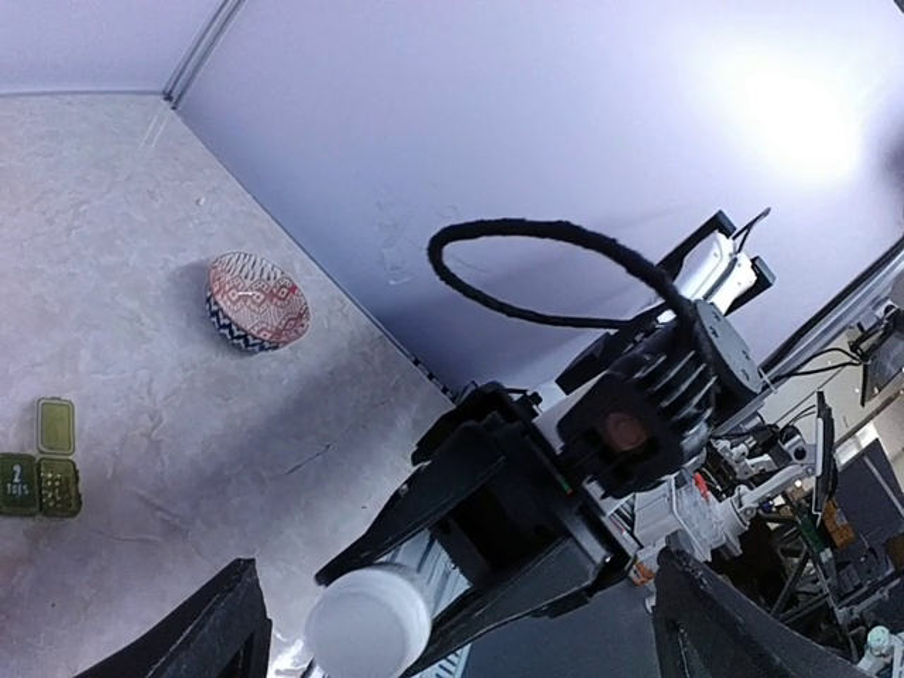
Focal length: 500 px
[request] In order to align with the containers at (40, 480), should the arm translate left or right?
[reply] left
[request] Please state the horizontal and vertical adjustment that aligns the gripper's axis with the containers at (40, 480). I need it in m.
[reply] left by 0.265; down by 0.096
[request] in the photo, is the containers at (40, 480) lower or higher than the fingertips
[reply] higher
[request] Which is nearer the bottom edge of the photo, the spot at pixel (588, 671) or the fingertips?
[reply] the spot at pixel (588, 671)
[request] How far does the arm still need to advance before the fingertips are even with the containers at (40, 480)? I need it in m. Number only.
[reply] 0.108
